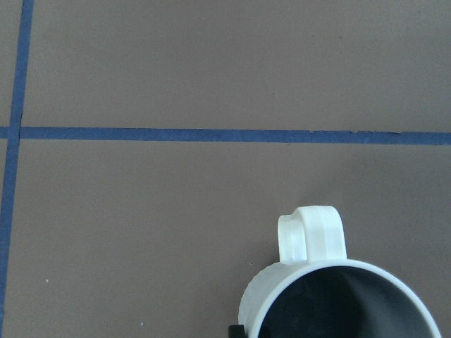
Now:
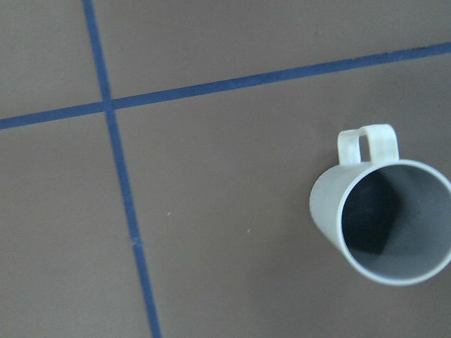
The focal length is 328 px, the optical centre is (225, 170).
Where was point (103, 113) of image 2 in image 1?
[6, 141]
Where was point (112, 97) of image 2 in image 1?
[21, 124]
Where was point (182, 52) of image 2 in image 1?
[115, 89]
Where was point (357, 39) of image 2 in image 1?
[318, 111]
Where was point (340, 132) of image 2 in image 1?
[281, 216]
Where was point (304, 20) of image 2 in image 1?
[260, 79]
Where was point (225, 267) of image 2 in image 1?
out of view
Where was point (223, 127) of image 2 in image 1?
[142, 183]
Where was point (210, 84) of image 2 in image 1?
[138, 129]
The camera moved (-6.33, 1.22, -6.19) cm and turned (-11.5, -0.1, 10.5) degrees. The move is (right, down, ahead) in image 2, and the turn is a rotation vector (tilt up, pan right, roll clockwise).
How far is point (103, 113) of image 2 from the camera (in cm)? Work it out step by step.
Match in image 1: (6, 141)
Lens distortion: small
Corrected for the turn = (6, 141) rotated by (11.5, 0.1, -10.5) degrees = (-7, 115)
Disparity in x = -7 - 103 = -110 px
Pixels from centre = -7 - 225 = -232 px
Depth = (focal length * move right - pixels from centre * move ahead) / disparity = (328 * (-6.33) - (-232) * (-6.19)) / (-110) = (-2076.24 - 1436.08) / (-110) = -3512.32 / (-110) = 31.9 cm
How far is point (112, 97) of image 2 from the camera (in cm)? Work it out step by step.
Match in image 1: (21, 124)
Lens distortion: small
Corrected for the turn = (21, 124) rotated by (11.5, 0.1, -10.5) degrees = (3, 95)
Disparity in x = 3 - 112 = -109 px
Pixels from centre = 3 - 225 = -222 px
Depth = (focal length * move right - pixels from centre * move ahead) / disparity = (328 * (-6.33) - (-222) * (-6.19)) / (-109) = (-2076.24 - 1374.18) / (-109) = -3450.42 / (-109) = 31.7 cm
